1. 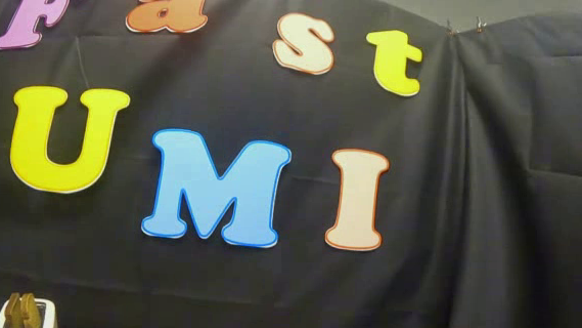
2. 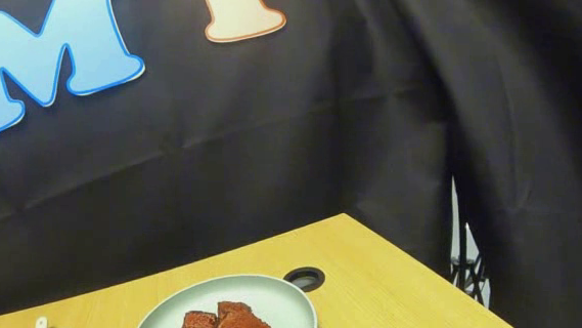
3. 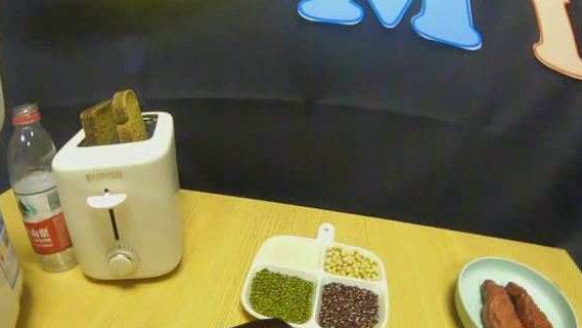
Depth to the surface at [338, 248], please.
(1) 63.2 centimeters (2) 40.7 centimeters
(2) 40.7 centimeters
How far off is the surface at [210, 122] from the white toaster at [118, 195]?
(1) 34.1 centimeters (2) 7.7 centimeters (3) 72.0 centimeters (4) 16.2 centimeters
(1) 34.1 centimeters
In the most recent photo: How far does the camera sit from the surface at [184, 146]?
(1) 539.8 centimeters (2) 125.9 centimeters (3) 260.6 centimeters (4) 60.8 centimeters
(4) 60.8 centimeters
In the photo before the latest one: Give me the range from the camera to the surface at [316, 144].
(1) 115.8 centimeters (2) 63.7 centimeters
(2) 63.7 centimeters
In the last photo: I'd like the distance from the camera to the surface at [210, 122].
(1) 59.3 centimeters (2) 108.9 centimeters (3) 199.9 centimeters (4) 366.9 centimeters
(1) 59.3 centimeters
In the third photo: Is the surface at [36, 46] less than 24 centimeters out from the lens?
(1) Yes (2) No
(2) No
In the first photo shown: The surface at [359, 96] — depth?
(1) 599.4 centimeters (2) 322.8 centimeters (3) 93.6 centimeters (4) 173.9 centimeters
(3) 93.6 centimeters
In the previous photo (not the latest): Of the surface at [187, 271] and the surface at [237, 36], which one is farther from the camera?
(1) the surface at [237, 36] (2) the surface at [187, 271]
(1) the surface at [237, 36]
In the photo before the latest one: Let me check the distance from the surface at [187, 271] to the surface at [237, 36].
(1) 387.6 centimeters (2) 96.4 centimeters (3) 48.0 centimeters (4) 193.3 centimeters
(3) 48.0 centimeters
